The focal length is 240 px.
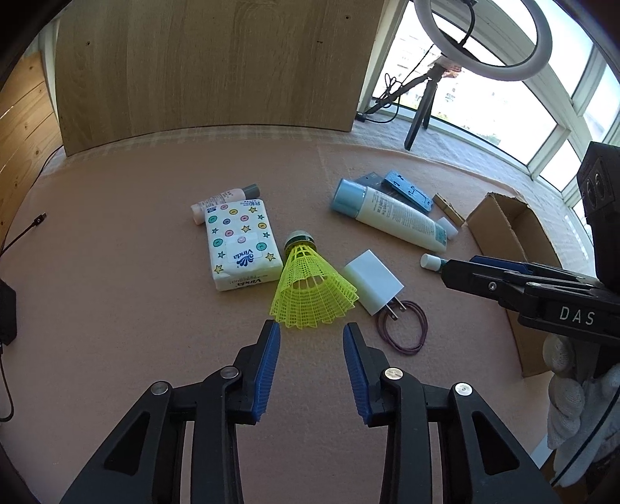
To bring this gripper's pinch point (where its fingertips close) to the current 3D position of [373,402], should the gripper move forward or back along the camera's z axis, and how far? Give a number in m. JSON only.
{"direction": "back", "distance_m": 0.064}

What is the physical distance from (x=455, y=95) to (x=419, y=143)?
0.27 m

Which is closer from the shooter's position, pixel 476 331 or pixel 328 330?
pixel 328 330

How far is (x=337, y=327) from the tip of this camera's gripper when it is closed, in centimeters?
6.5

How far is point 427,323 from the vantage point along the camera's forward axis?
0.20 metres

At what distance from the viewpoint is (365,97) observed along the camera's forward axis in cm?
39.3

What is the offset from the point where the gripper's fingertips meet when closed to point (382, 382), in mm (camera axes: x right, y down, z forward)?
(25, 6, -58)

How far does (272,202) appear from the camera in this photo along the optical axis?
0.24 metres

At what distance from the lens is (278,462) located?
0.415ft

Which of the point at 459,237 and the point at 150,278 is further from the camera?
the point at 459,237

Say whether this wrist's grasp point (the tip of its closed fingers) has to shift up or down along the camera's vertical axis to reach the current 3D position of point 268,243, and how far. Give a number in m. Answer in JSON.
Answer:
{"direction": "up", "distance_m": 0.051}

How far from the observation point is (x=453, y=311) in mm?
220

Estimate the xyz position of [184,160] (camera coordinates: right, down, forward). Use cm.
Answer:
(-16.6, -13.5, 25.7)

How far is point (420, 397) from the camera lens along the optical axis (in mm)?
62

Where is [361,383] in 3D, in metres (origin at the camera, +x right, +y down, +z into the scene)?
(0.018, 0.042, 0.076)

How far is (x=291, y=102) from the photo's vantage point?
1.010 ft

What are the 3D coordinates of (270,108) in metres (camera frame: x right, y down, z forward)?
(-0.064, -0.242, 0.309)

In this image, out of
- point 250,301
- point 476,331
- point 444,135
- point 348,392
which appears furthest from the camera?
point 444,135

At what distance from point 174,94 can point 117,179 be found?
0.508 ft

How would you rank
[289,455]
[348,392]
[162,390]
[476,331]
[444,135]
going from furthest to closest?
[444,135] → [476,331] → [348,392] → [289,455] → [162,390]

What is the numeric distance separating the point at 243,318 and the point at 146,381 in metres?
0.10

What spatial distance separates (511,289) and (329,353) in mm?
137

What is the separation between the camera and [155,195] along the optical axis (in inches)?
8.67

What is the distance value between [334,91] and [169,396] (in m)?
0.41

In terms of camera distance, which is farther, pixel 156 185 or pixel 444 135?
pixel 444 135

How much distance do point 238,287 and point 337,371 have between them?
0.10 metres

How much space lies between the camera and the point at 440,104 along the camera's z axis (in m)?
0.47
